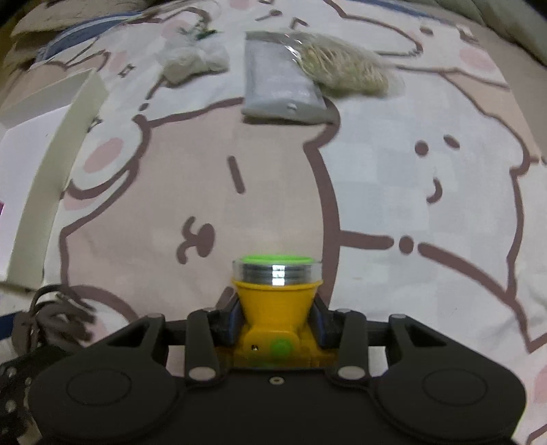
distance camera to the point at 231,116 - 213 millimeters
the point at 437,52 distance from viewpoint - 245 millimeters
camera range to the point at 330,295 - 165 millimeters
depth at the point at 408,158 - 194 millimeters
